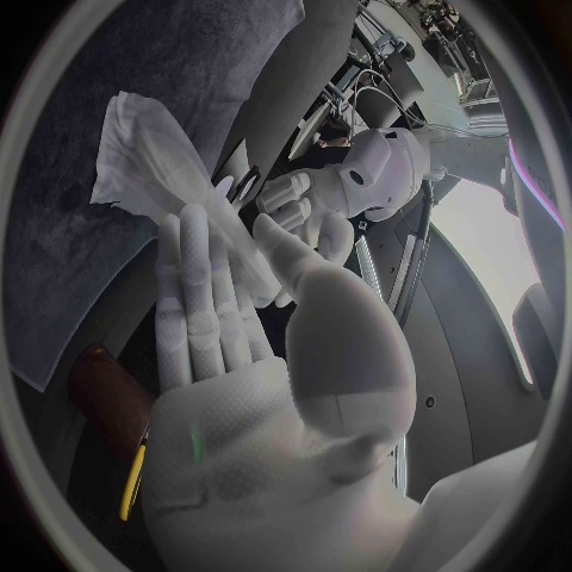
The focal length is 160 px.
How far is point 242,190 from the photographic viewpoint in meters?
0.429

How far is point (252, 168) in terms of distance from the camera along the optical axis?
39.9cm

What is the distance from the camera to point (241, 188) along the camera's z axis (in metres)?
0.413

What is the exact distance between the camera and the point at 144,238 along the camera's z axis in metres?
0.150

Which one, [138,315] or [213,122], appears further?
[138,315]

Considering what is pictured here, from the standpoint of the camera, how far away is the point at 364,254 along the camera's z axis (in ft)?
7.787

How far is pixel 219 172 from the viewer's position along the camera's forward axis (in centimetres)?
24.7

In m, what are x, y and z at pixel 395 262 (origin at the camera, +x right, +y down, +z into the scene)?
(1.549, -0.256, 1.870)

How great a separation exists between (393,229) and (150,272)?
2852 mm

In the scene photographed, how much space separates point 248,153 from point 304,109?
30.7cm

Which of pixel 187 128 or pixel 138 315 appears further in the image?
pixel 138 315

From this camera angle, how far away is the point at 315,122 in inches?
44.53

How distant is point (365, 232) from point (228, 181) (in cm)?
283.0

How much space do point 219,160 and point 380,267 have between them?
7.731ft

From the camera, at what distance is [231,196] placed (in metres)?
0.395

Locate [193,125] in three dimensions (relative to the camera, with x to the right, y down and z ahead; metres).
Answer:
(-0.093, -0.135, 0.121)

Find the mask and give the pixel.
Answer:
[155,148]

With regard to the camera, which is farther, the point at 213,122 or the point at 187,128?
the point at 213,122
